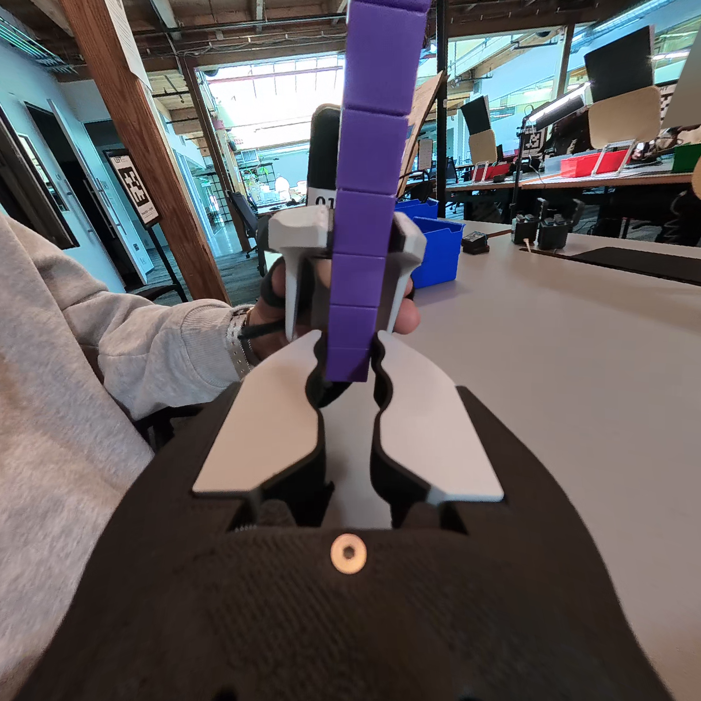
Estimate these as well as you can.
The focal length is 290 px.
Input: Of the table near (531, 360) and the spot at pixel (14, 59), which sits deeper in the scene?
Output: The spot at pixel (14, 59).
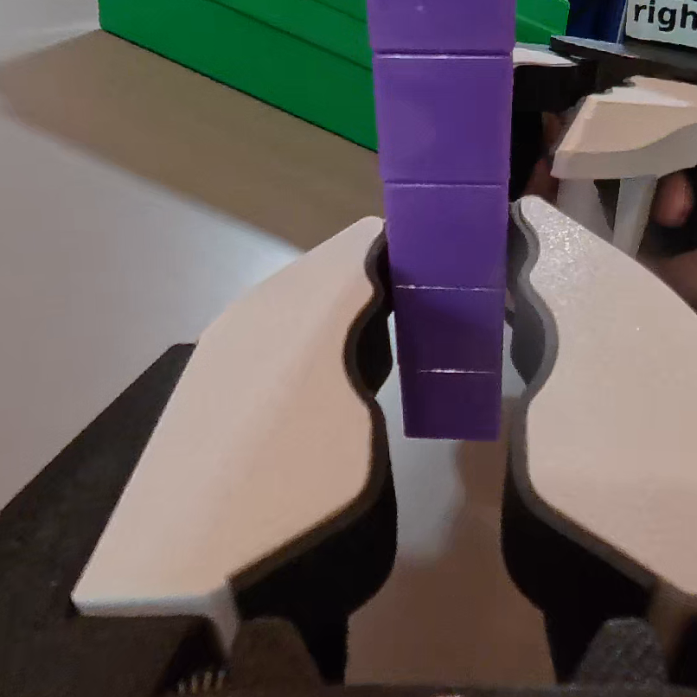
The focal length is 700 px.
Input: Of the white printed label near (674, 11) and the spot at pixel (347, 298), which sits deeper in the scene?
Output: The white printed label near (674, 11).
